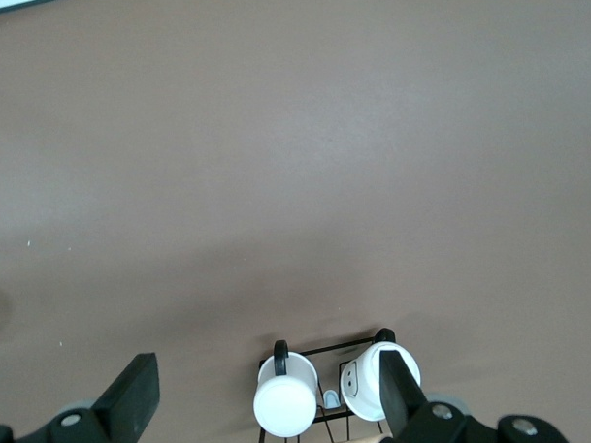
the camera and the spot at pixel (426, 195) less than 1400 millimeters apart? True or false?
true
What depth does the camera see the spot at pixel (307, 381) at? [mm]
526 millimeters
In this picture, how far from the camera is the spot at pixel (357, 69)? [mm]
600 millimeters
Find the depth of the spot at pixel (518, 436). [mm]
91 millimeters
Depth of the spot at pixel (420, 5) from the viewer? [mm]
586 millimeters
